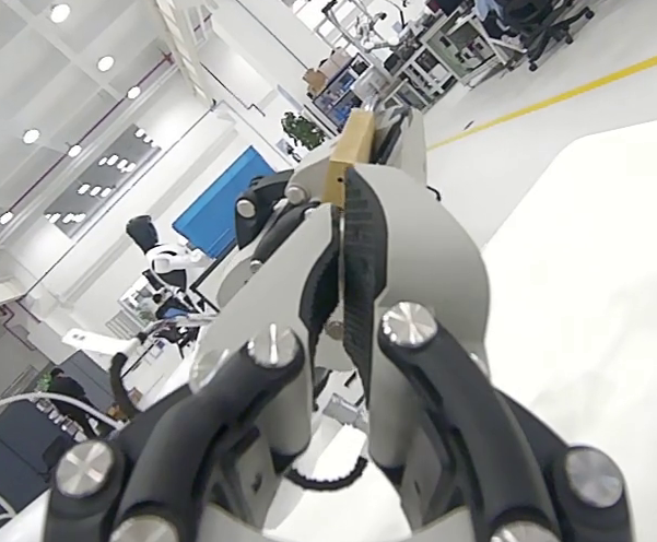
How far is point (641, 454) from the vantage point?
30.9 cm

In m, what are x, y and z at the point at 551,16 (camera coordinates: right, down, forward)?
(1.845, -2.103, 4.079)

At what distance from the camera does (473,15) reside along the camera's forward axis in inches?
175.97

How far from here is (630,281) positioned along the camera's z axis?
40.2cm

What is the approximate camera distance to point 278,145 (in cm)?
666.2

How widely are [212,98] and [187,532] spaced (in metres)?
7.464

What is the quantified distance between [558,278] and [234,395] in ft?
1.501

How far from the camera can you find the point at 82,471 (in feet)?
0.264

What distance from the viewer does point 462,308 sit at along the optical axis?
0.340 ft

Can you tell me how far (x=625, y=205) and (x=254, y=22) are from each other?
598.1 cm

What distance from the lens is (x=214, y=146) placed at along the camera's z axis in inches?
274.32

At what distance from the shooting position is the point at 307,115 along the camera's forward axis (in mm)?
6231

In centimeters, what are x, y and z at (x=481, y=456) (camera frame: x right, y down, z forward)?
(2.1, 2.5, 7.8)

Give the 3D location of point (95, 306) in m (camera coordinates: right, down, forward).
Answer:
(-3.103, 0.420, 7.005)

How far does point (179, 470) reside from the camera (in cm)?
7.7

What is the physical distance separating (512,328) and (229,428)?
45.7cm
